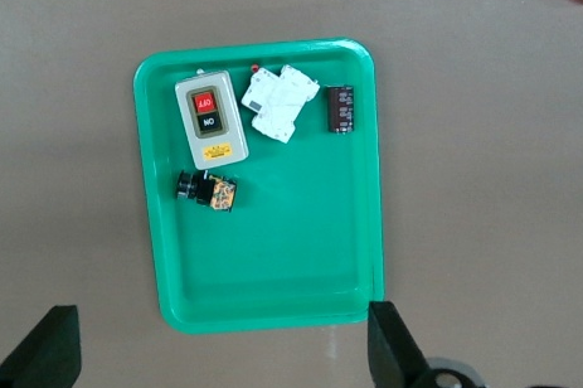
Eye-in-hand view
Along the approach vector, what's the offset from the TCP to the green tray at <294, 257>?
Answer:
41.6cm
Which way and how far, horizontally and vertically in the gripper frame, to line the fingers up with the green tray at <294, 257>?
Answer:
5.4cm to the right, 13.2cm down
